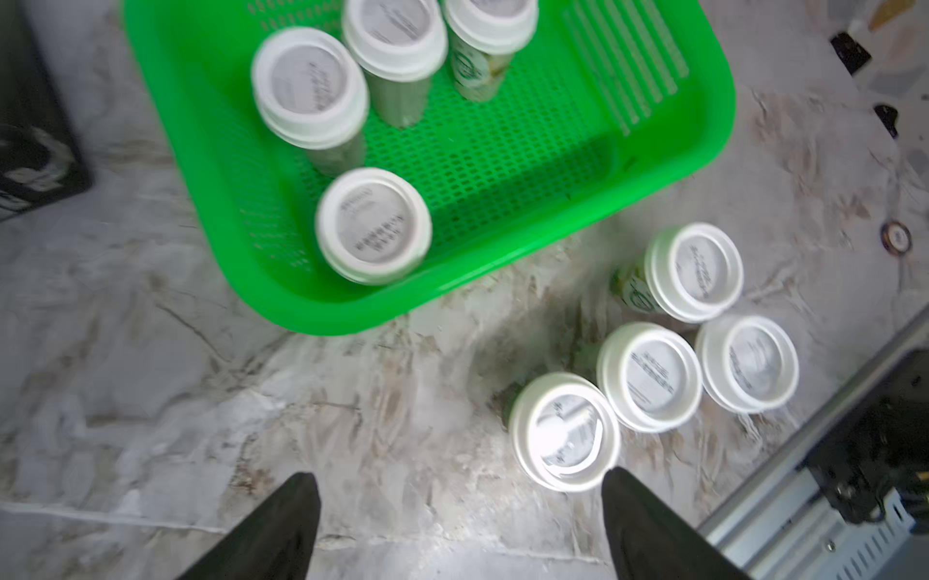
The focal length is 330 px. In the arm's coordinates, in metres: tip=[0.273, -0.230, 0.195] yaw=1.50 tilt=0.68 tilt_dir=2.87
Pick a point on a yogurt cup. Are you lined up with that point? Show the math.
Yogurt cup: at (372, 214)
Where the gripper would land if lowered vertically: (424, 408)
Error right in the picture: about -0.041 m
Error up in the picture: about 0.122 m
Picture right, in the arm's axes = (cos(yaw), sin(yaw)) = (cos(1.50), sin(1.50)) = (0.071, 0.997)
Picture up, in the arm's axes = (-sin(yaw), cos(yaw)) = (-0.997, 0.071)
Move = error right * picture right + error up * picture up = -0.041 * (0.071, 0.997) + 0.122 * (-0.997, 0.071) = (-0.125, -0.032) m
Target = tip + move = (0.273, -0.230) + (-0.125, -0.032) = (0.148, -0.262) m
Length of the move = sqrt((-0.125)^2 + (-0.032)^2) = 0.129 m
Lined up (within 0.02 m)? 0.129 >= 0.02, so no
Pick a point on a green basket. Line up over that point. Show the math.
Green basket: at (611, 113)
Where the gripper would land if lowered vertically: (424, 408)
Error right in the picture: about 0.173 m
Error up in the picture: about 0.257 m
Picture right, in the arm's axes = (cos(yaw), sin(yaw)) = (cos(1.50), sin(1.50)) = (0.071, 0.997)
Picture up, in the arm's axes = (-sin(yaw), cos(yaw)) = (-0.997, 0.071)
Move = error right * picture right + error up * picture up = 0.173 * (0.071, 0.997) + 0.257 * (-0.997, 0.071) = (-0.244, 0.191) m
Target = tip + move = (0.273, -0.230) + (-0.244, 0.191) = (0.029, -0.039) m
Length of the move = sqrt((-0.244)^2 + 0.191^2) = 0.310 m
Lined up before the move (within 0.02 m)? 0.310 >= 0.02, so no
